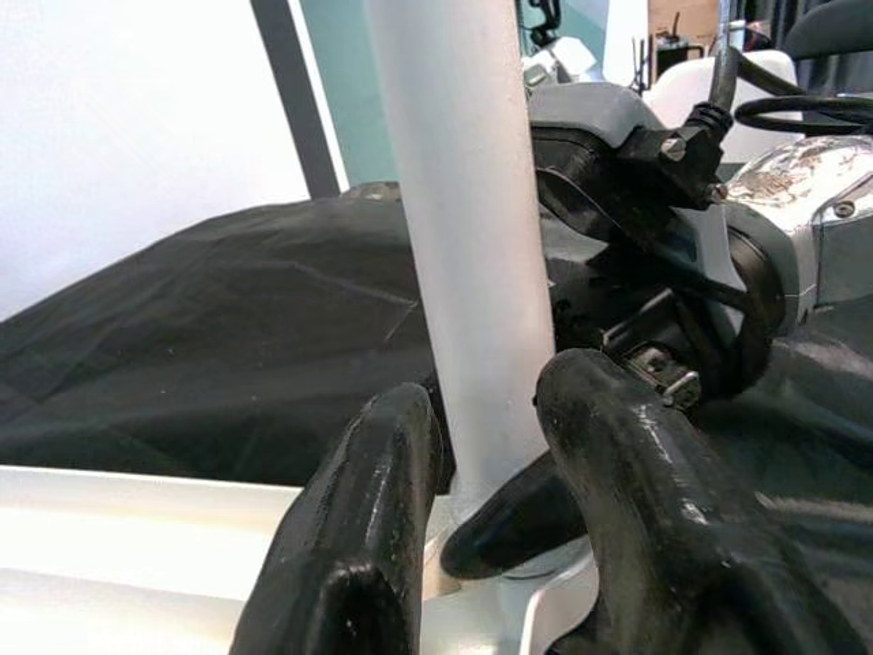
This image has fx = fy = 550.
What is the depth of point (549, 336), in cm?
15.3
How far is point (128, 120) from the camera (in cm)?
60.7
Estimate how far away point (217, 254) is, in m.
0.563
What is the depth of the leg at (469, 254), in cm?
14.3
